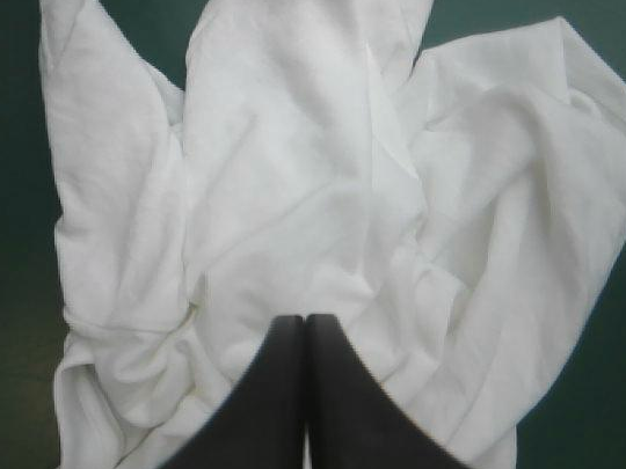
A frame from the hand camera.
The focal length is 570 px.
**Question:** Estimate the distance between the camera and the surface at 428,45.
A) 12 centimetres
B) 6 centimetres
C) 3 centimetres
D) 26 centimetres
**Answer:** D)

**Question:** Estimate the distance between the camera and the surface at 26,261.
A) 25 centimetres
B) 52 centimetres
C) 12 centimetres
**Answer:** A)

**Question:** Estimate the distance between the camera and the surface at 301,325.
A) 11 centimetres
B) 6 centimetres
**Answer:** A)

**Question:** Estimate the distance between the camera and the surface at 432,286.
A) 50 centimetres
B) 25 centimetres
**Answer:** B)

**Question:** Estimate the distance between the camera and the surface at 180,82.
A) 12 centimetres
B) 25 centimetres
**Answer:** B)

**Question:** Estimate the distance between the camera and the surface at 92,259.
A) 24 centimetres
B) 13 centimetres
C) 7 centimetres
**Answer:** A)

